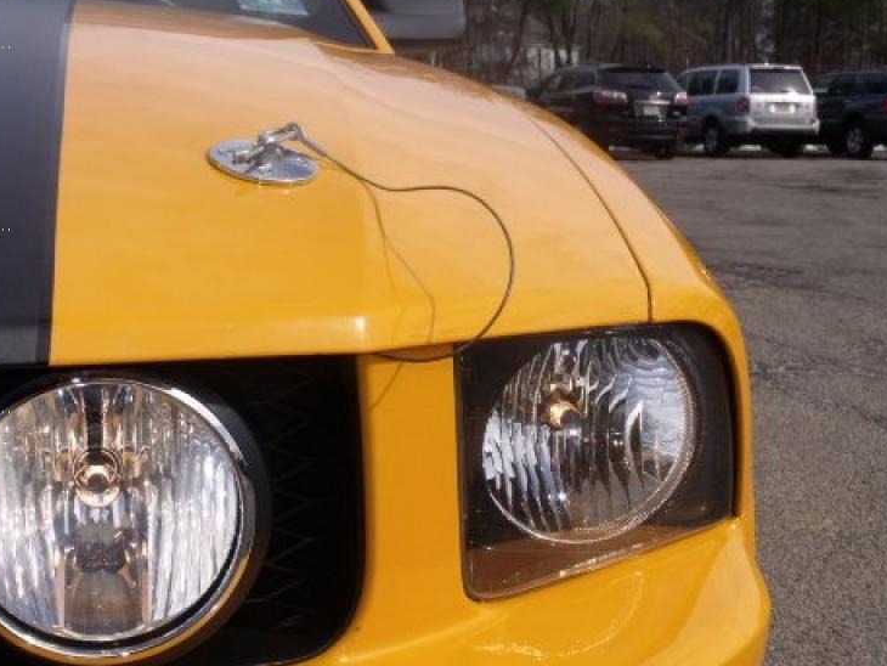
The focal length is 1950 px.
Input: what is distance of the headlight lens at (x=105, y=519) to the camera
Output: 119.2 centimeters.
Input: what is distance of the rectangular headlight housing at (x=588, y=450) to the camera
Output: 131.7 centimeters.
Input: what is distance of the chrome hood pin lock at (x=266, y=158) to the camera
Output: 129.9 centimeters.
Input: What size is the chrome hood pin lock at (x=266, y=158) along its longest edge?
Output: 7.4 centimeters.
